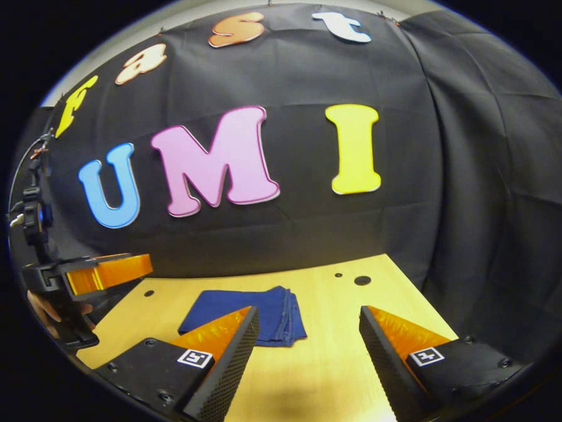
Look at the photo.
1. Distance of point (163, 317) from camera < 90 centimetres?
Yep.
2. Distance of point (275, 202) from camera < 24 centimetres?
Nope.
3. Distance of point (230, 353) from camera < 3 centimetres?
Nope.
4. Distance of point (189, 113) from camera < 20 centimetres?
Nope.
5. Distance of point (343, 373) from camera < 50 centimetres?
Yep.
6. Distance of point (192, 149) from camera < 20 centimetres?
Nope.
7. Between point (189, 113) and point (343, 373), how far is it?
~81.9 centimetres.
8. What is the Euclidean distance between point (192, 149) and point (230, 353)?
~58.3 centimetres.
